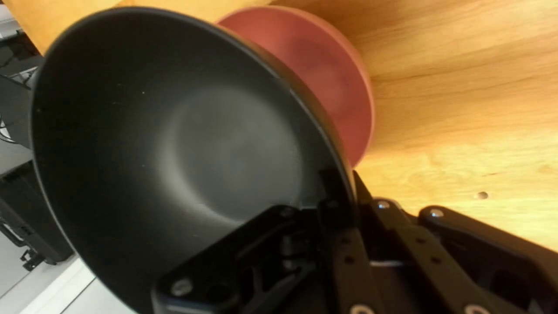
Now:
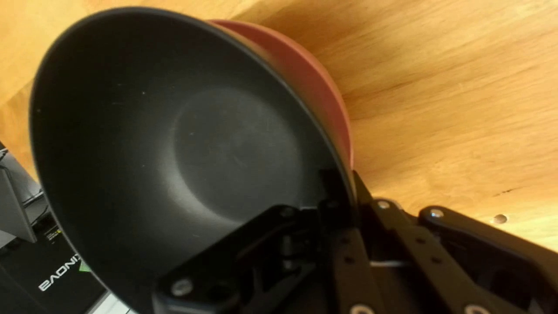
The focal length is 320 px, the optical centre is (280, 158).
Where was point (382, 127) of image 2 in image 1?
[399, 108]
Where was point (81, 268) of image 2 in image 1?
hidden
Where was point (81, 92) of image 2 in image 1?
moved
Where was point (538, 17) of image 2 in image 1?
[546, 37]
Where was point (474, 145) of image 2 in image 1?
[473, 134]
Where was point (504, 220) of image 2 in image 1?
[485, 196]
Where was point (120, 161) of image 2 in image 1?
moved
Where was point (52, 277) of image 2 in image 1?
hidden
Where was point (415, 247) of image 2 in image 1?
on the gripper
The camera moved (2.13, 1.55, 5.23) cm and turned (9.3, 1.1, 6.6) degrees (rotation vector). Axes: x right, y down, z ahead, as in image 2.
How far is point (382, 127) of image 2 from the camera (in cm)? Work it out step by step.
Same point in image 1: (399, 108)
Lens distortion: small
Corrected for the turn = (399, 108) rotated by (-9.3, -1.1, -6.6) degrees = (387, 148)
Shift in y = 148 - 127 = 21 px
Pixels from centre = 148 - 158 = -10 px
Depth = (focal length * move down - pixels from centre * move ahead) / shift = (320 * 1.55 - (-10) * 5.23) / 21 = (496 - (-52.3)) / 21 = 548.3 / 21 = 26.1 cm
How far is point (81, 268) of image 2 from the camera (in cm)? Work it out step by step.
Same point in image 1: hidden, so can't triangulate
Depth by eye ≈ 169.8 cm
